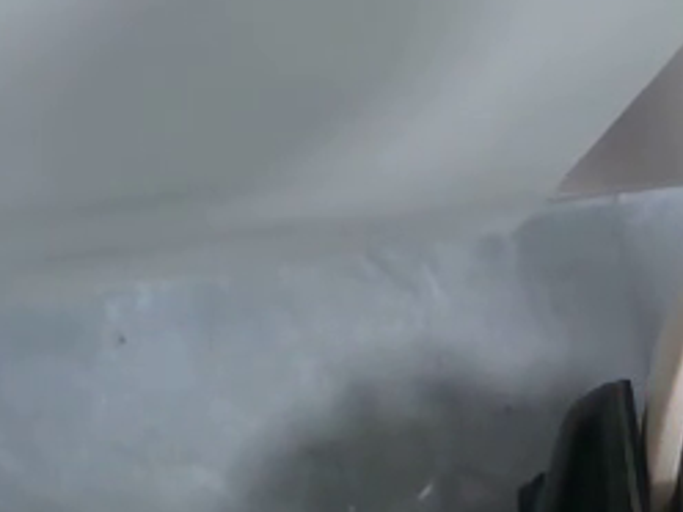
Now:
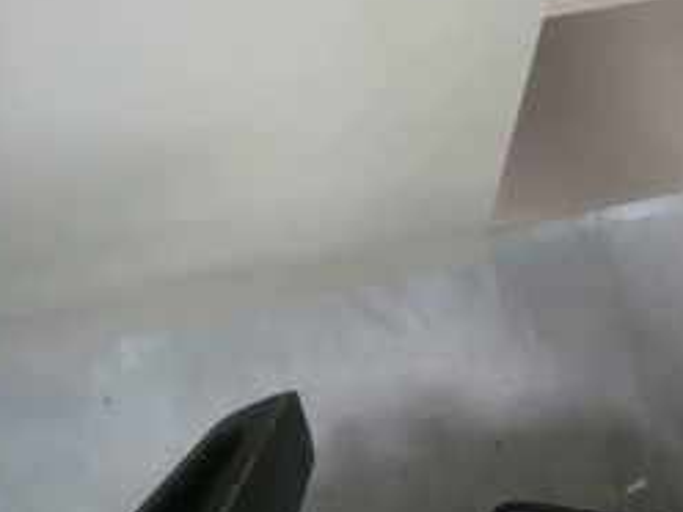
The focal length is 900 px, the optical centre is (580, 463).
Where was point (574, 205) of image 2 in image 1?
[608, 183]
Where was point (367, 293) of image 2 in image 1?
[389, 251]
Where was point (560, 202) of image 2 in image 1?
[596, 179]
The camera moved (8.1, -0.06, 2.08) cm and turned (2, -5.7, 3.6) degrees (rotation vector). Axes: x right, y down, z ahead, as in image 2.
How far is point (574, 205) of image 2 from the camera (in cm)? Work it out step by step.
In image 1: (608, 183)
Lens distortion: small
Corrected for the turn = (608, 183) rotated by (-2, 5.7, -3.6) degrees = (681, 211)
Shift in x = 681 - 574 = 107 px
Pixels from centre = 681 - 580 = 101 px
Depth = (focal length × move right - pixels from centre × move ahead) / shift = (900 × 8.1 - 101 × 2.08) / 107 = (7290 - 210.08) / 107 = 7079.92 / 107 = 66.2 cm
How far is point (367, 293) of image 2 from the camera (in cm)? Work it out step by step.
In image 1: (389, 251)
Lens distortion: small
Corrected for the turn = (389, 251) rotated by (-2, 5.7, -3.6) degrees = (470, 296)
Shift in x = 470 - 367 = 103 px
Pixels from centre = 470 - 580 = -110 px
Depth = (focal length × move right - pixels from centre × move ahead) / shift = (900 × 8.1 - (-110) × 2.08) / 103 = (7290 - (-228.8)) / 103 = 7518.8 / 103 = 73.0 cm
